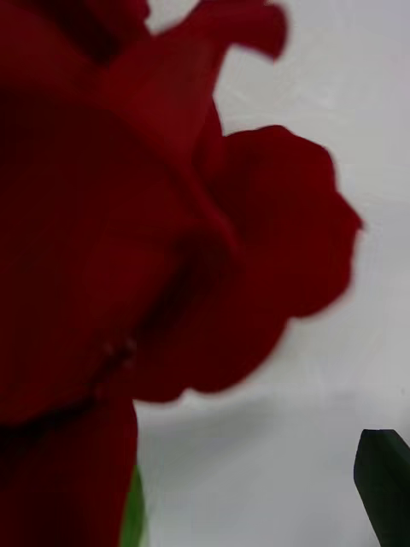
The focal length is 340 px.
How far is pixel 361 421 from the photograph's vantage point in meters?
0.140

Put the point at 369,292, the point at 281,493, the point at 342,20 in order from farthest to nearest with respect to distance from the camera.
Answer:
the point at 281,493 → the point at 369,292 → the point at 342,20

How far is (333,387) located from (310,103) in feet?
0.329

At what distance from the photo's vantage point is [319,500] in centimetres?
15.5

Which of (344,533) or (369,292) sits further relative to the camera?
(344,533)

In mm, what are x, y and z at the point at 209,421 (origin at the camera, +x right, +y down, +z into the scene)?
(3, 54, 123)

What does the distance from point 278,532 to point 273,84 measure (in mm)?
188

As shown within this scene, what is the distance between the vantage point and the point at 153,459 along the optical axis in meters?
0.125

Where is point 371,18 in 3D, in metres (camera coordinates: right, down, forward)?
(0.043, -0.065, 0.084)

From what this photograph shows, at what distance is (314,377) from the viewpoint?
4.93 inches

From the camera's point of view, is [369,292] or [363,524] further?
[363,524]

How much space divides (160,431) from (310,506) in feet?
0.300

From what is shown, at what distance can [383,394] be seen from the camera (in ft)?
0.448

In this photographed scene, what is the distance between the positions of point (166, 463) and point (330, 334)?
7.9 centimetres

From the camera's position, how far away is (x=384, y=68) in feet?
0.292

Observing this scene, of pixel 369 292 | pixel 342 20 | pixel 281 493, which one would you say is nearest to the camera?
pixel 342 20

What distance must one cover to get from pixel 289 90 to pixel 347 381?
0.344 feet

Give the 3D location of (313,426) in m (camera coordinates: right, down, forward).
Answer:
(0.046, 0.062, 0.135)

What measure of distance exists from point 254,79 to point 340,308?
0.077 meters

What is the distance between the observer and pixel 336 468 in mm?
149

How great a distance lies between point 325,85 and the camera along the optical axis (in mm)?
87

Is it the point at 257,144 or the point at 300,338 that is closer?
the point at 257,144

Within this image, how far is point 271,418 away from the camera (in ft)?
0.422
